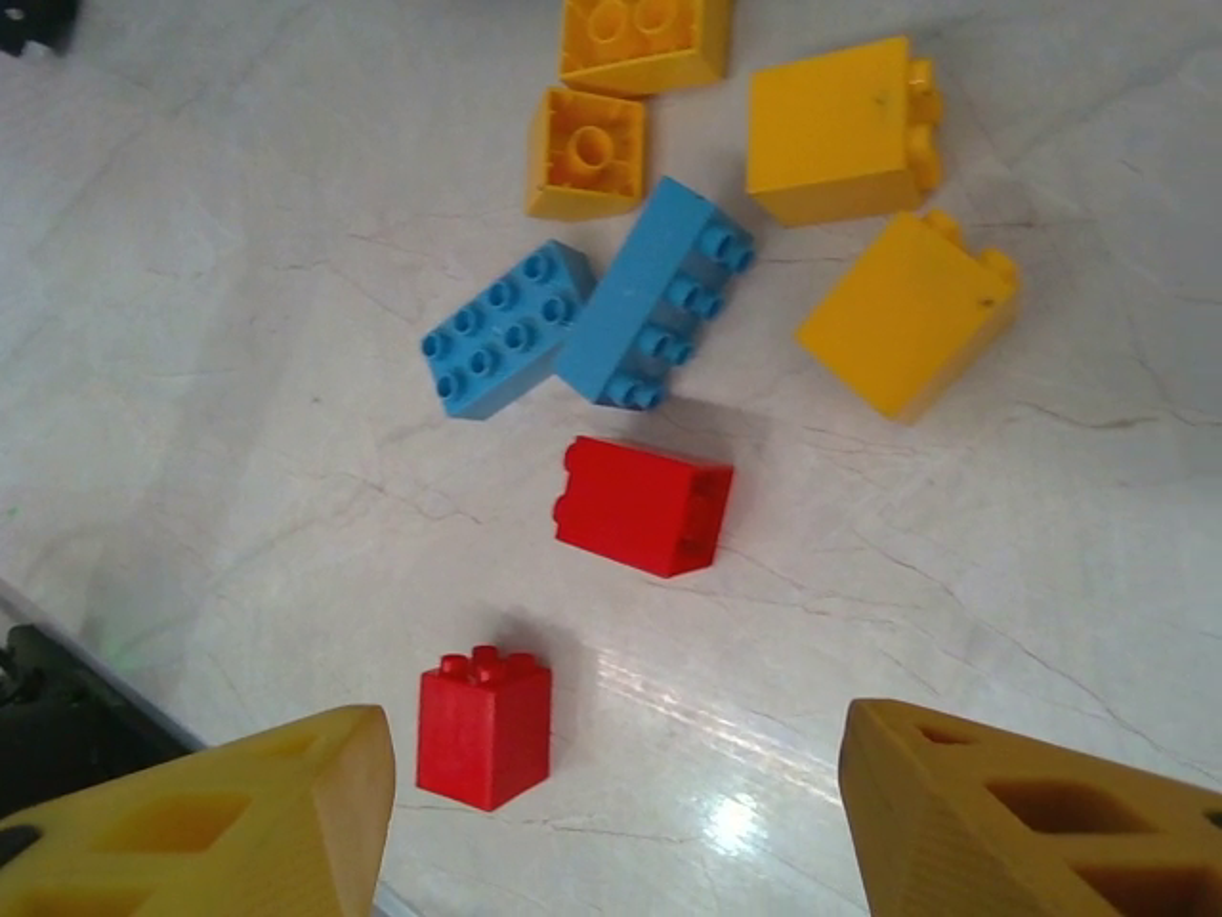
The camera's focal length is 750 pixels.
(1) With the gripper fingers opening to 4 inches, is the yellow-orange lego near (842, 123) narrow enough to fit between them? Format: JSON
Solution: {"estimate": true}
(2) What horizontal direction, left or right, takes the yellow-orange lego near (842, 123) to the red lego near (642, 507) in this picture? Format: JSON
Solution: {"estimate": "left"}
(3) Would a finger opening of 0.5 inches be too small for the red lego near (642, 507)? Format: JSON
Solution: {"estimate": true}
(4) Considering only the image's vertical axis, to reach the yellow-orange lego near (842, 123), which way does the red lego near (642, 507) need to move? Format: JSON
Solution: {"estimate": "up"}
